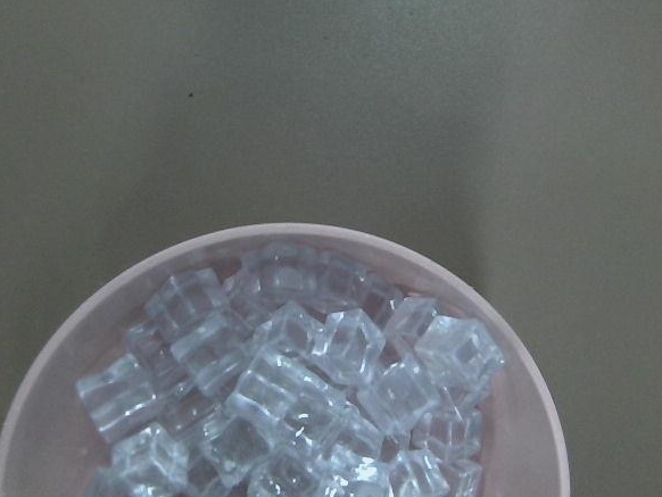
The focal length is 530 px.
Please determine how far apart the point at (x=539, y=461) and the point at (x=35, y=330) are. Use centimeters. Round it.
Around 25 cm.
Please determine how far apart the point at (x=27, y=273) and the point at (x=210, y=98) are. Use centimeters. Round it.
Around 13 cm.
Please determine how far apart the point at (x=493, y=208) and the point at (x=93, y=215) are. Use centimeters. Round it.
Around 21 cm.
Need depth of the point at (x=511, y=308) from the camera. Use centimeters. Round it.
Around 28 cm.
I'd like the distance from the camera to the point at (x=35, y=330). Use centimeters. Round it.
Around 27 cm.
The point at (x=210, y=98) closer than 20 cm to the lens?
No.
